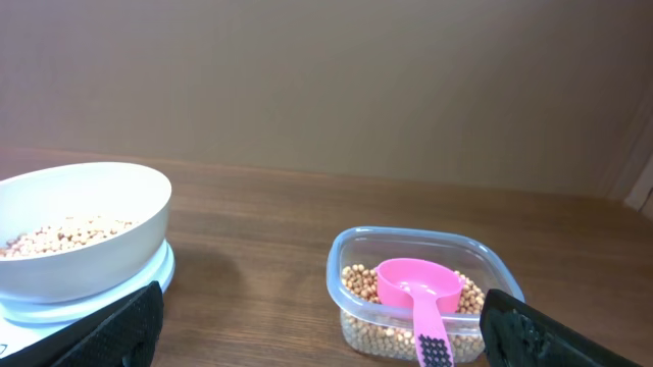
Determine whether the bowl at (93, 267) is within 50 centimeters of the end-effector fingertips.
yes
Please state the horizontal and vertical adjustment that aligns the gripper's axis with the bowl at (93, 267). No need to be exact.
left 18 centimeters, down 9 centimeters
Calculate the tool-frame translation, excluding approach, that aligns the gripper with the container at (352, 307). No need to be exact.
right 2 centimeters, down 12 centimeters
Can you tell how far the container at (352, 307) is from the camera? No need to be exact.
roughly 25 centimeters
